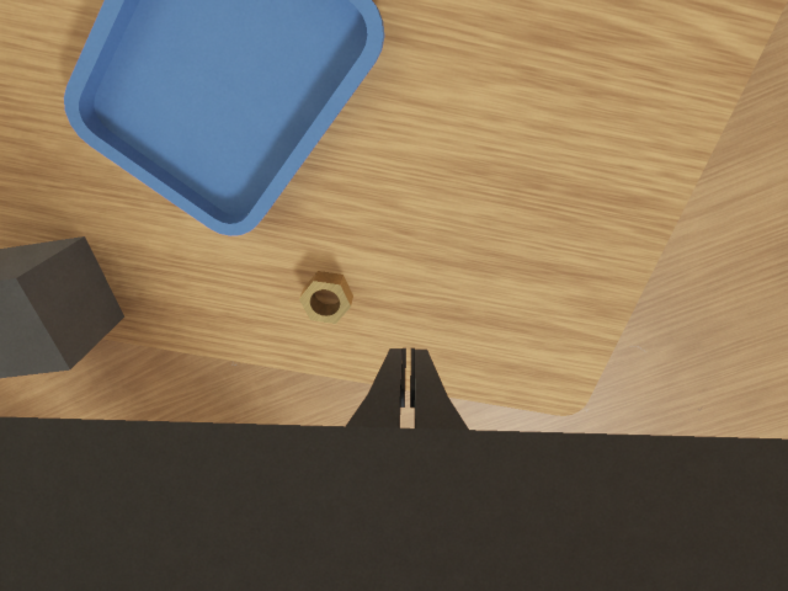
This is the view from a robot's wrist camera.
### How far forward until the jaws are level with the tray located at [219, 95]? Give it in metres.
0.088 metres

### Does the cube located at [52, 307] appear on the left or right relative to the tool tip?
left

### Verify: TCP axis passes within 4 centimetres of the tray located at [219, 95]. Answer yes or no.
no

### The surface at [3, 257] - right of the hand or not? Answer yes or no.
no

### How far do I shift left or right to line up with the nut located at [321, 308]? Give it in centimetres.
left: 3.8 centimetres

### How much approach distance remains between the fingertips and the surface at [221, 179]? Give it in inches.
3.5 inches

